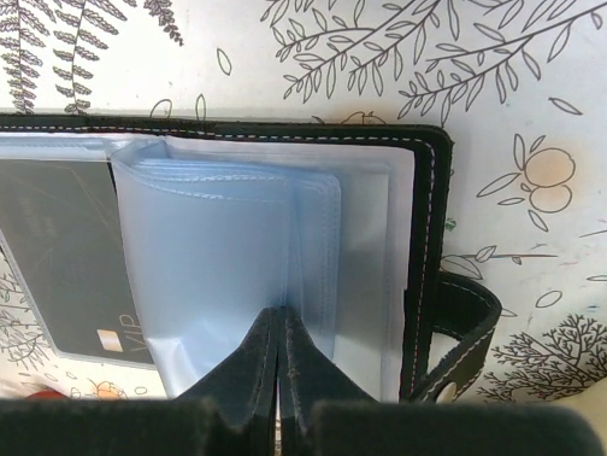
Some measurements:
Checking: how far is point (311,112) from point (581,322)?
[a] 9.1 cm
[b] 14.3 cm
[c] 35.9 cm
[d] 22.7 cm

a

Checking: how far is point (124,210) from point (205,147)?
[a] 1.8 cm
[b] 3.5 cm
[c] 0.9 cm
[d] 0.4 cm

b

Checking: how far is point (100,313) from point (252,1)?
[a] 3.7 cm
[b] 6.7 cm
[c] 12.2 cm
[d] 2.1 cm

c

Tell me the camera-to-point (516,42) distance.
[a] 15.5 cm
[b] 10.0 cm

b

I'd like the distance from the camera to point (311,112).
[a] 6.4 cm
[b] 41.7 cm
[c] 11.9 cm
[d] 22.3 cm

c

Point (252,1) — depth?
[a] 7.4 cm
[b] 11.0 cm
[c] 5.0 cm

b

